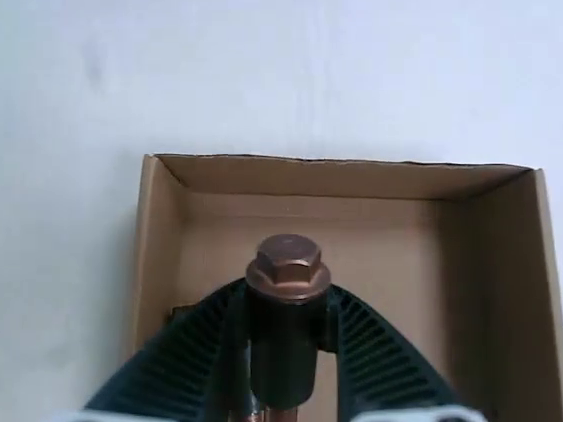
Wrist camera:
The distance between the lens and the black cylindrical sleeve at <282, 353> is 121 millimeters.
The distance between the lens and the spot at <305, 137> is 221 millimeters.
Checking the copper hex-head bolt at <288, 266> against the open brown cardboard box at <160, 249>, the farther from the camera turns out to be the open brown cardboard box.
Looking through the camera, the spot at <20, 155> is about 209 millimeters away.
